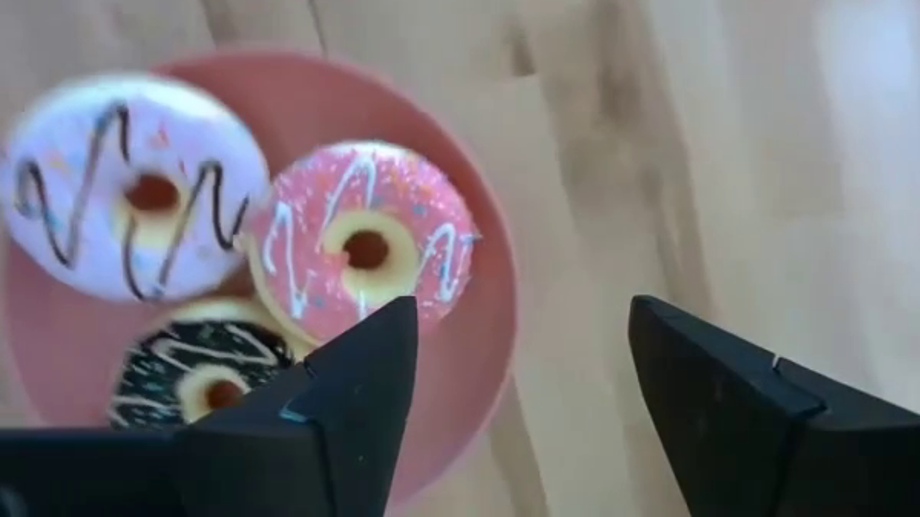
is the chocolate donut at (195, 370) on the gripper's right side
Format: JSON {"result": false}
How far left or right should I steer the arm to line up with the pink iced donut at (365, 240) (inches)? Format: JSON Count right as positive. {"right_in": -2.3}
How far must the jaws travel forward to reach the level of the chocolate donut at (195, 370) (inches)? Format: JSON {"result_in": 2.6}
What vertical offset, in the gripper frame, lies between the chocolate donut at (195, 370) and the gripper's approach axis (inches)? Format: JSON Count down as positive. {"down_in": 2.3}
